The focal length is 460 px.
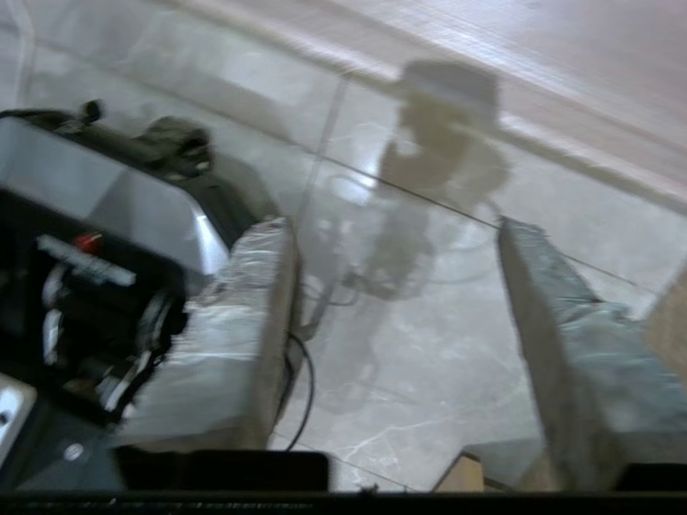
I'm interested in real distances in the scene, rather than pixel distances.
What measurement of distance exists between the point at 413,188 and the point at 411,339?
10.13 inches

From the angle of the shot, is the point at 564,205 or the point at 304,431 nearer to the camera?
the point at 564,205

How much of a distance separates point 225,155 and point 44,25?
0.33 metres

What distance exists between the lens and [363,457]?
89.0 cm

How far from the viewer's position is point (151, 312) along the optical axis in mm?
560

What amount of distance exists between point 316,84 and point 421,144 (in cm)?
16.7

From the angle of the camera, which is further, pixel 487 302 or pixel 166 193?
pixel 487 302

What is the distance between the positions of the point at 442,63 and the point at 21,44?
2.120 ft

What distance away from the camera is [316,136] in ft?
2.20

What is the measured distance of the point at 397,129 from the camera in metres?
0.64

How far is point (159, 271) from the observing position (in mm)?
540

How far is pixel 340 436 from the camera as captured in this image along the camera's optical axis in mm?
886

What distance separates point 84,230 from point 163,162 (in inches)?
4.75

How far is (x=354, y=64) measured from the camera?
61.9cm

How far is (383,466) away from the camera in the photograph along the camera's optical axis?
88.7cm

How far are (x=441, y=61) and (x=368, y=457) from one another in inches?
27.89

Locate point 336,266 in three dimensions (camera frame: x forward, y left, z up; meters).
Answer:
(0.748, 0.011, -0.014)

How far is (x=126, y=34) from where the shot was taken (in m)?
0.68

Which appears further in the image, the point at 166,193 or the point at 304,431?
the point at 304,431

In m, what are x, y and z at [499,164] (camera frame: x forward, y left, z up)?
(0.624, -0.213, 0.127)

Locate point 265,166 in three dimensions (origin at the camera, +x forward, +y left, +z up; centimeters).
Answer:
(71.1, 11.9, 13.9)
